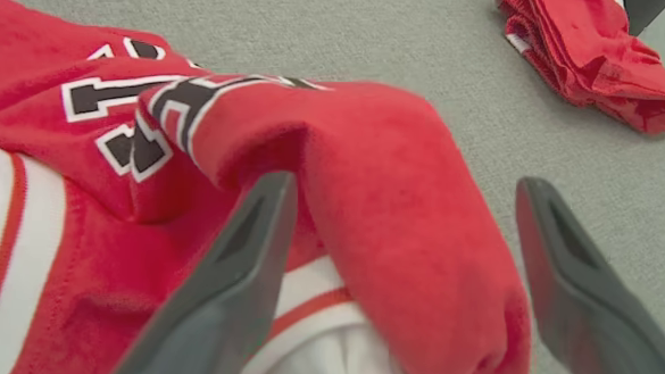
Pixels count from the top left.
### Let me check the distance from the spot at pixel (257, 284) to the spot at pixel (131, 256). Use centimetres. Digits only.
8.8

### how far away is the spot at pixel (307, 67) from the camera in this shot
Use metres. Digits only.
0.314

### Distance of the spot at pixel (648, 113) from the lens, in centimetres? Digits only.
38.9

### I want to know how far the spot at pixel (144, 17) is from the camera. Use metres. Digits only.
0.297

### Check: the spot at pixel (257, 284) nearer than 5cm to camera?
No.

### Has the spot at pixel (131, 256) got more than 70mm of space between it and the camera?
Yes.

